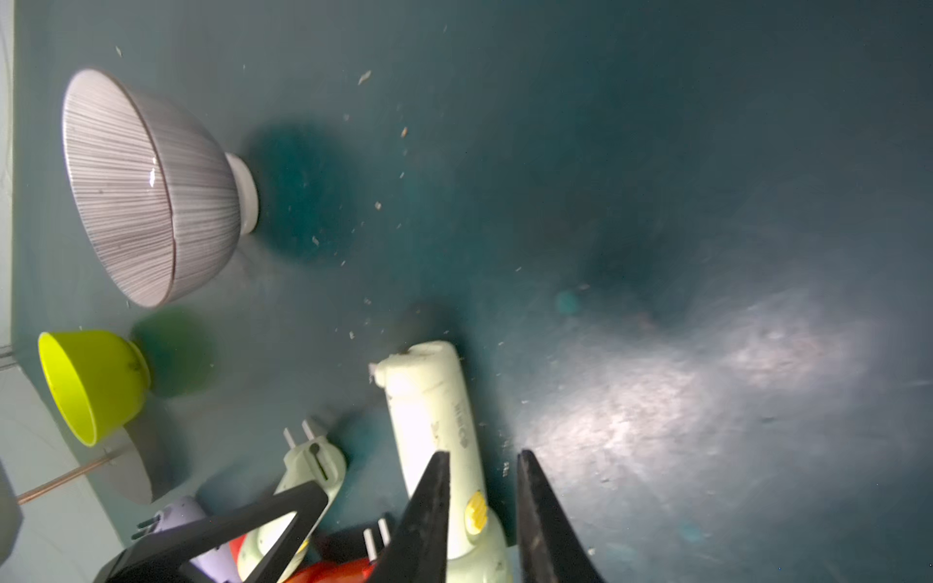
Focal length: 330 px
left or right of the gripper, the yellow-green bowl at <95, 369>? Return JSON.
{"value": "left"}

Looking down the gripper's axis, how far ahead of the tips is the striped bowl at <192, 179> (millimetres)? Return JSON.
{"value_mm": 99}

how far is the striped bowl at <192, 179> off the gripper line vertically in the hand cam
Use millimetres. Return JSON. Use signs: + is down.
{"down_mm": -60}

